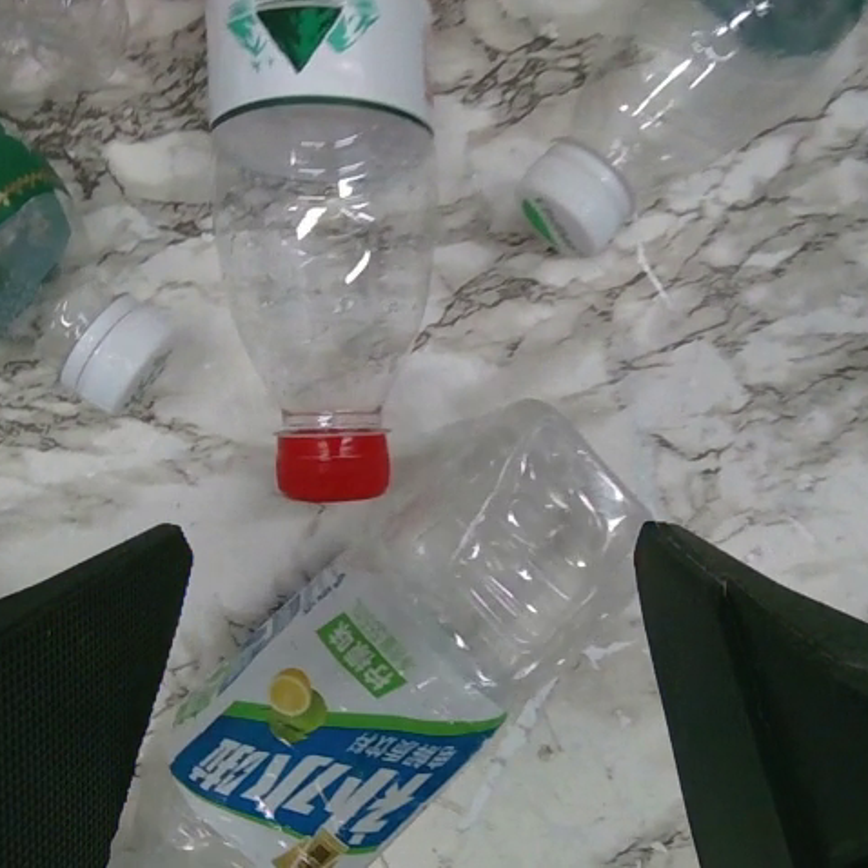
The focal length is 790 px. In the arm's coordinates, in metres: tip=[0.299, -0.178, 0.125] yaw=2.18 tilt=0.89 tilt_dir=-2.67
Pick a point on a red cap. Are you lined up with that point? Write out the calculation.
Red cap: pixel (331, 463)
Spot straight below the gripper: (376, 508)
Gap right in the picture: about -0.013 m
Gap up in the picture: about 0.013 m
Picture right, in the arm's axes = (cos(yaw), sin(yaw)) = (cos(2.18), sin(2.18)) = (-0.572, 0.820)
Picture up, in the arm's axes = (-sin(yaw), cos(yaw)) = (-0.820, -0.572)
Move = gap right * picture right + gap up * picture up = -0.013 * (-0.572, 0.820) + 0.013 * (-0.820, -0.572) = (-0.003, -0.018) m
New position = tip + move = (0.299, -0.178) + (-0.003, -0.018) = (0.296, -0.196) m
Length of the move = sqrt((-0.003)^2 + (-0.018)^2) = 0.018 m
Lined up (within 0.02 m)? 0.018 < 0.02, so yes
